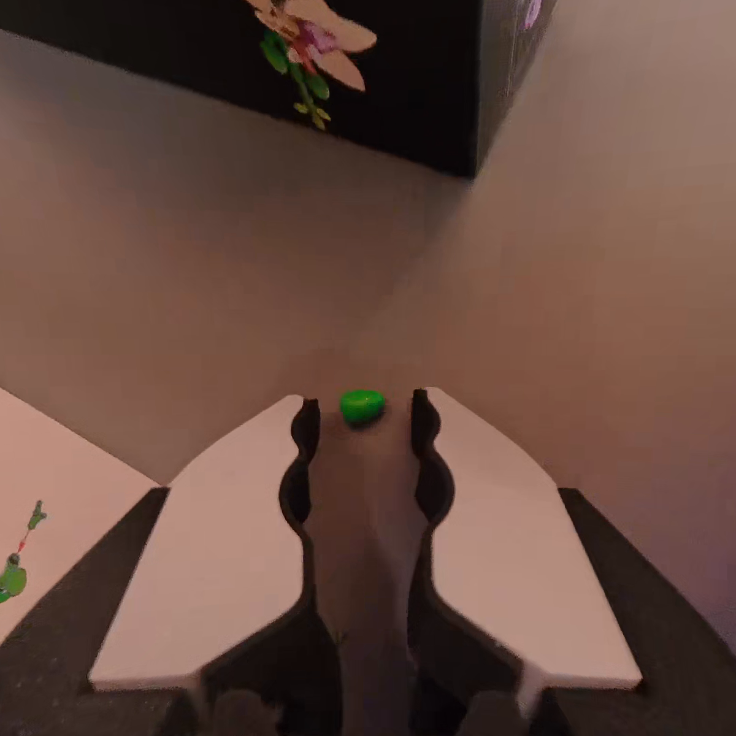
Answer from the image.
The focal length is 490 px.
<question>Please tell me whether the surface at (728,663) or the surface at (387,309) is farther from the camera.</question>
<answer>The surface at (387,309)</answer>
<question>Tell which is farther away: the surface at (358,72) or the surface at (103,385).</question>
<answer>The surface at (103,385)</answer>
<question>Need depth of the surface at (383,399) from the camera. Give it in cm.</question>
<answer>14.4 cm</answer>
